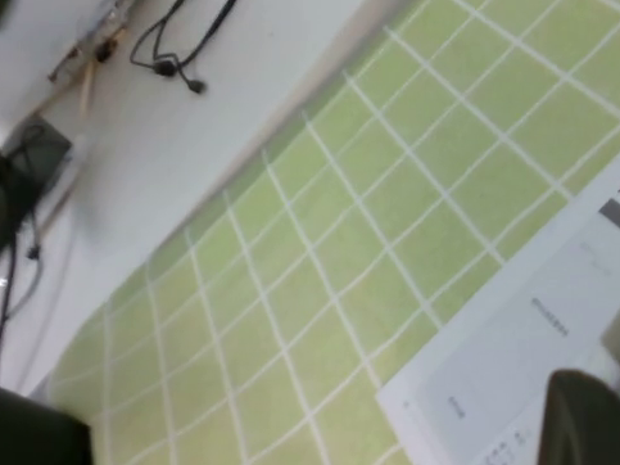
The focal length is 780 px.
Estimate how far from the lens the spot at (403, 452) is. 33.8 centimetres or so.
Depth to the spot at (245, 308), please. It's 47.5 centimetres away.
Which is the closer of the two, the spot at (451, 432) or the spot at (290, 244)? The spot at (451, 432), I think.
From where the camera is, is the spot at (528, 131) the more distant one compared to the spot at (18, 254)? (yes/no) no
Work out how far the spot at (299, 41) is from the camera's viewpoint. 62.2 centimetres from the camera.
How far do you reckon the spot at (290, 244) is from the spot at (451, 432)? approx 18.3 centimetres
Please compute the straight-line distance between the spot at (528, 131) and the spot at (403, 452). Around 16.5 centimetres, point to point.
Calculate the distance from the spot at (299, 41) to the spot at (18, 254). About 40.8 centimetres.
